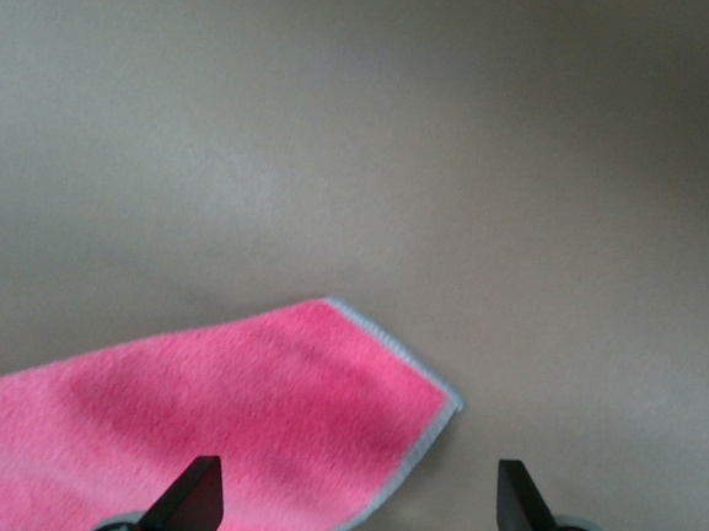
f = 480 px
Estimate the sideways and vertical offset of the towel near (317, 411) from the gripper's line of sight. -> left by 2.1 cm, up by 0.8 cm
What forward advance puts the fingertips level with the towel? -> 3.3 cm
